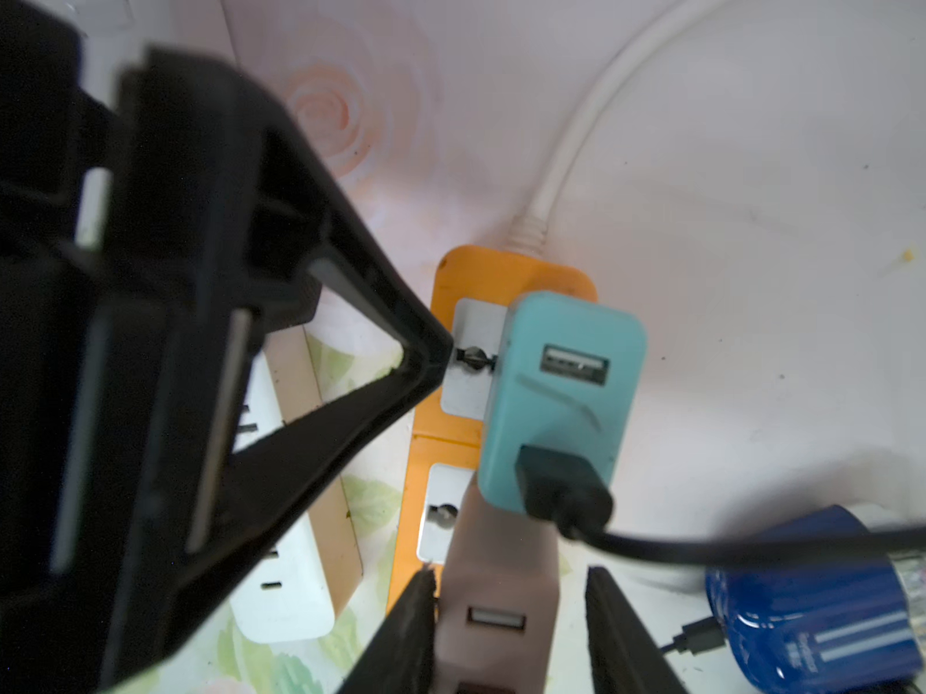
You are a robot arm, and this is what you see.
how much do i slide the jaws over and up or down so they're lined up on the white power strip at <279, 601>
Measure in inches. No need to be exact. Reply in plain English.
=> Slide 4 inches to the left and 2 inches down.
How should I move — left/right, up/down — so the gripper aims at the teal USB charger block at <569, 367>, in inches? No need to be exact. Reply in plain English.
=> Move the gripper 1 inch to the right and 2 inches up.
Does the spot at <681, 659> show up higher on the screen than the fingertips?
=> No.
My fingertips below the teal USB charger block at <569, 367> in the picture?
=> Yes.
